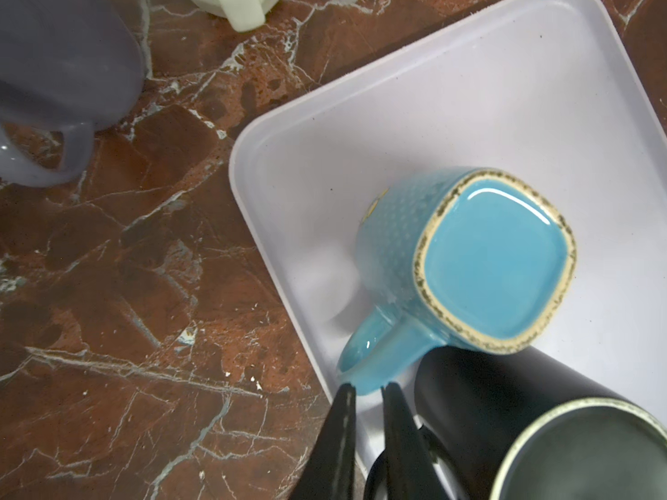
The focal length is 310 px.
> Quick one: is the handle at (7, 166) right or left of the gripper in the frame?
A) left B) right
A
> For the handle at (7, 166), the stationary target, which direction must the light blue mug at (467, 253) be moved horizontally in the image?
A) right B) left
B
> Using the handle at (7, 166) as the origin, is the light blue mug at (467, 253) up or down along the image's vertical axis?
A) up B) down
B
